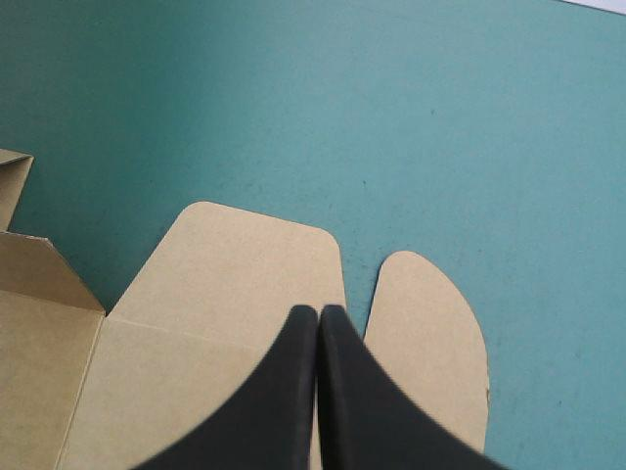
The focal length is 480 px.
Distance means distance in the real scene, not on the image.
Say how far the spot at <219, 156> is from the spot at <511, 16>.
=> 293 millimeters.
Tell me how far into the scene the spot at <511, 16> sits, measured from the camera.
=> 443 millimeters.
Find the distance between the spot at <219, 156> and the camera.
=> 392 millimeters.
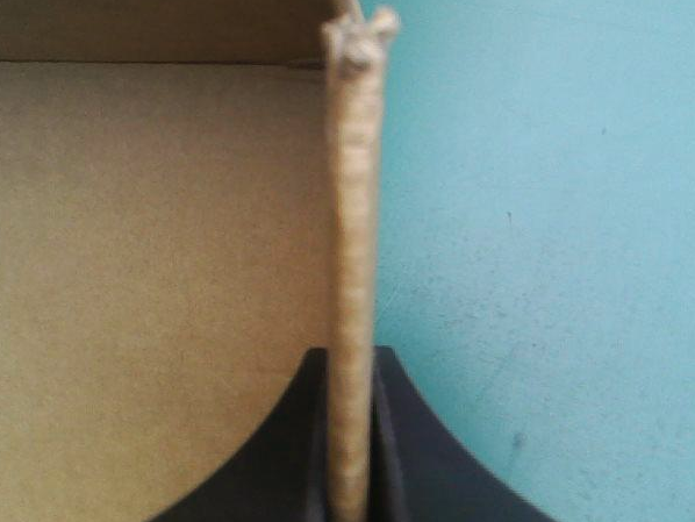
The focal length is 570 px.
Say how far the spot at <609, 147> is from the spot at <427, 288>.
=> 159 millimeters.
Tell me how far into the scene the spot at <427, 288> sits, measured from the camera.
=> 391 millimeters.
Find the distance between the spot at <664, 273> and the camera.
=> 367 millimeters.
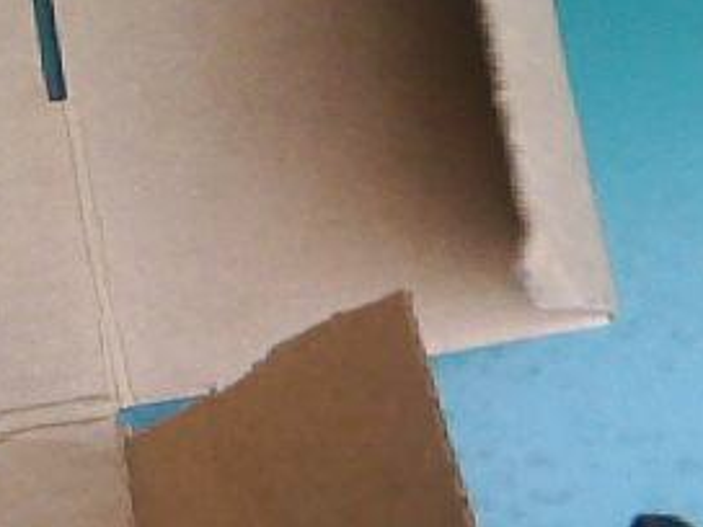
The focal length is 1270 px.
Say how far the spot at <151, 120> is from the spot at <270, 45>.
=> 29 millimeters.
Tell me how far into the scene the spot at <27, 73> sits, measured from the camera.
=> 236 millimeters.
Find the distance between the spot at <657, 463> and the camera.
=> 266 millimeters.
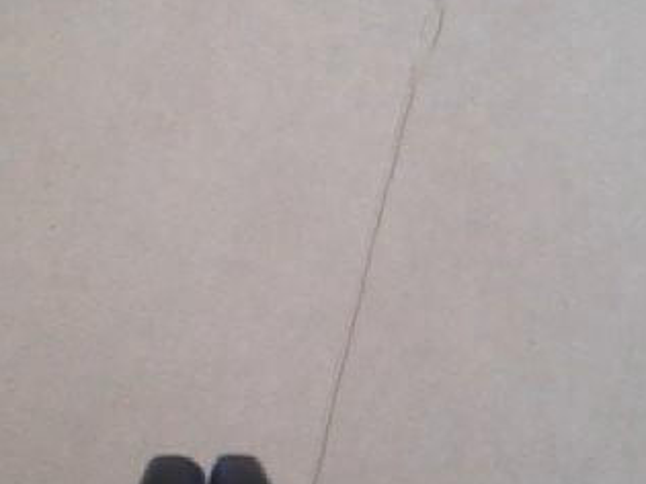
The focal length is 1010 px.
Say how far the spot at <50, 437> is from the spot at <405, 339>.
=> 113 millimeters.
Tell me how far into the scene the spot at <277, 415> sits, measured from the camera.
=> 307 millimeters.
Find the distance between the spot at <144, 197> and the camera.
=> 326 millimeters.
